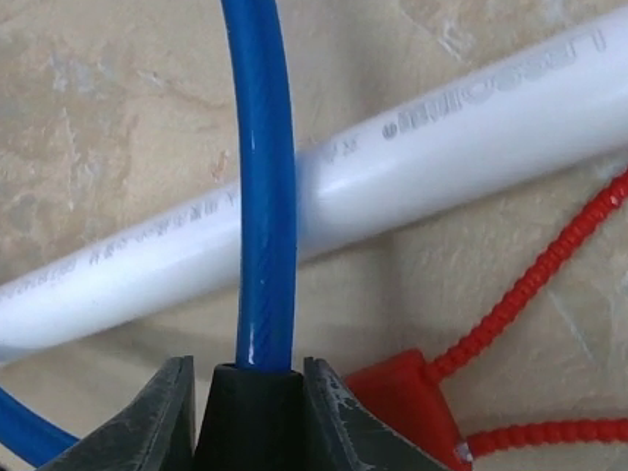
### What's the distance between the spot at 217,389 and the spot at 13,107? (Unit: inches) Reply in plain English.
Somewhere around 5.8 inches.

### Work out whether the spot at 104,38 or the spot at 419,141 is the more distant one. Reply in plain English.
It would be the spot at 104,38.

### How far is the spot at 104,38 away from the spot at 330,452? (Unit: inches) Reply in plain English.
Estimated: 6.3 inches.

